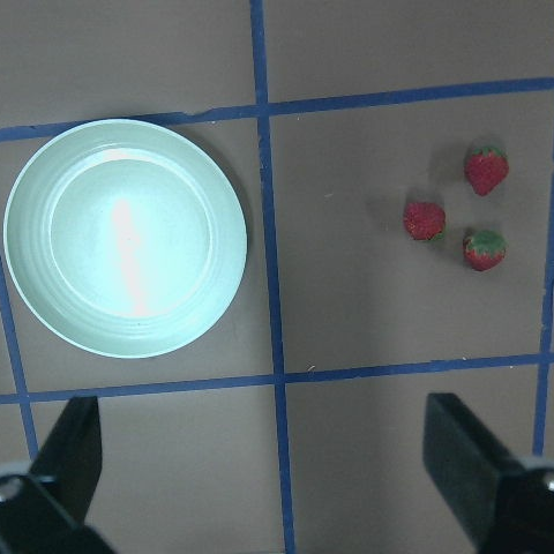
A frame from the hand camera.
fingertips → the plate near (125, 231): 12.5 inches.
the strawberry near (486, 164) vertical displacement from end effector boresight, wrist camera: 2.7 inches up.
TCP advance needed to reach the strawberry near (486, 164): 11.0 inches.
the strawberry near (486, 164) left/right from fingers: 7.3 inches right.
